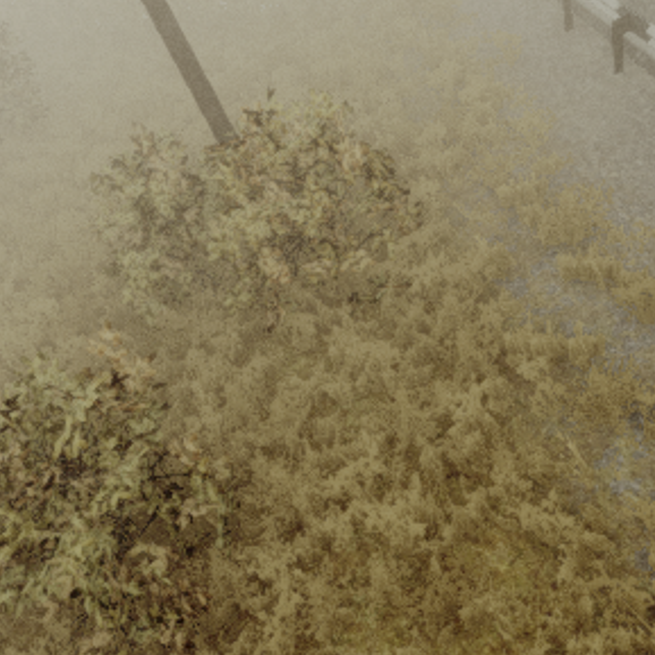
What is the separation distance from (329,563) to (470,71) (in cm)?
905

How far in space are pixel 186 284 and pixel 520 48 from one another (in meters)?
6.89

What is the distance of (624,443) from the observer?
21.4 feet

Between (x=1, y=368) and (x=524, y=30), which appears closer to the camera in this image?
(x=1, y=368)

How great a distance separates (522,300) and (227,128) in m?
4.44

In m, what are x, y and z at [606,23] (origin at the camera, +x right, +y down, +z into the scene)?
(4.78, -5.23, 11.96)

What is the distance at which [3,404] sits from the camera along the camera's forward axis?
527cm

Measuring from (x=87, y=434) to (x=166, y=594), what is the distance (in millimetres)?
1462

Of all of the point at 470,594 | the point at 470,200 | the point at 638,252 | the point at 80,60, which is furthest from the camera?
the point at 80,60

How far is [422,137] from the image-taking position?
10848mm

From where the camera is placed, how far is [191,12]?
1851 cm

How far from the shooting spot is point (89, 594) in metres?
5.41

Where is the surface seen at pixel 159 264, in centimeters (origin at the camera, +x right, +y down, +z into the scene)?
(-212, -84, 910)

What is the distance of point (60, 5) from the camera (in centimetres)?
2076

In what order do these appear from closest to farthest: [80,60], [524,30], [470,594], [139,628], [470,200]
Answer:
[470,594], [139,628], [470,200], [524,30], [80,60]

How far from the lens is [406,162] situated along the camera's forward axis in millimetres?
10444

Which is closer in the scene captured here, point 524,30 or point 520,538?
point 520,538

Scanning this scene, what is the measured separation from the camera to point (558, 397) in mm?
6902

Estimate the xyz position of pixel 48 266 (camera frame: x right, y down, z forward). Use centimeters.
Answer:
(-406, -93, 1048)

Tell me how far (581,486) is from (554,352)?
4.82 feet

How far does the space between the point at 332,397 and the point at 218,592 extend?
238 centimetres

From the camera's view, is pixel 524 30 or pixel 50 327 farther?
pixel 524 30

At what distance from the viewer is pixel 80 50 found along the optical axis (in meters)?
18.5
